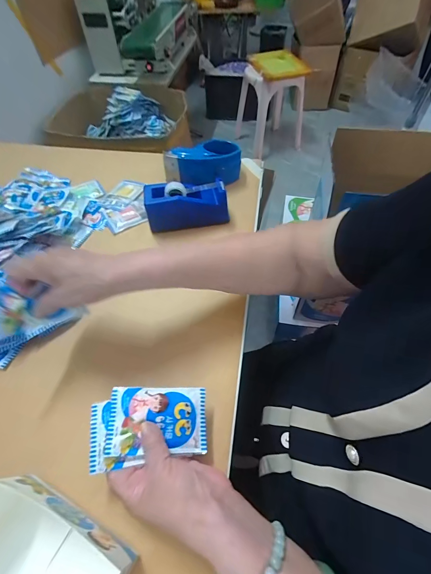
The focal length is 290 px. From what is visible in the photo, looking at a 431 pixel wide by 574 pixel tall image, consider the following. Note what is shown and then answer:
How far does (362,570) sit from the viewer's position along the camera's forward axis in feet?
0.79

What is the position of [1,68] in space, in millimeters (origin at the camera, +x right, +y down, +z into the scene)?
(-840, -857, 1119)

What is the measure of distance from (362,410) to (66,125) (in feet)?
5.25

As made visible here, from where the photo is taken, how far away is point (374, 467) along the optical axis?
9.26 inches

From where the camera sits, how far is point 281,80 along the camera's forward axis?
145.0 cm

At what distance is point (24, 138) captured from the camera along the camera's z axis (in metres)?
1.32

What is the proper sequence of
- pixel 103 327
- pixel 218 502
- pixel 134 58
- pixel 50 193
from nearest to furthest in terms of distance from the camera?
pixel 218 502 < pixel 103 327 < pixel 50 193 < pixel 134 58

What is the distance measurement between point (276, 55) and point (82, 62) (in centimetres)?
97.1

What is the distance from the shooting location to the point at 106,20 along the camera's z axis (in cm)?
117.1

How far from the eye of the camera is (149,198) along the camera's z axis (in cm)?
49.4

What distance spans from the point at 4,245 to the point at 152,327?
250 mm

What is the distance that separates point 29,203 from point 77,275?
39.1 centimetres

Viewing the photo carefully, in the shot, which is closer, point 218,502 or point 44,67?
point 218,502

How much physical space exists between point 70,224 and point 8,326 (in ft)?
0.86

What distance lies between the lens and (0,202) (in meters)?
0.55

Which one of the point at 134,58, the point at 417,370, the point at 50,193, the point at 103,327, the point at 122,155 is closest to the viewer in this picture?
the point at 417,370

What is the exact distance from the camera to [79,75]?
1.23 metres

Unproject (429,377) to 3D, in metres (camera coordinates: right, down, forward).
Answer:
(0.153, 0.065, 0.205)

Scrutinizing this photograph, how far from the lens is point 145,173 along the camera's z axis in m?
0.73

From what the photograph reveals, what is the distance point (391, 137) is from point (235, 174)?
0.35m

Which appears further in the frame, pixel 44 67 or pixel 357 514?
pixel 44 67

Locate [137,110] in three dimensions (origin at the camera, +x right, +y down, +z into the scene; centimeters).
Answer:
(-33.8, -76.8, 124.1)

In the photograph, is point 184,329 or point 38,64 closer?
point 184,329
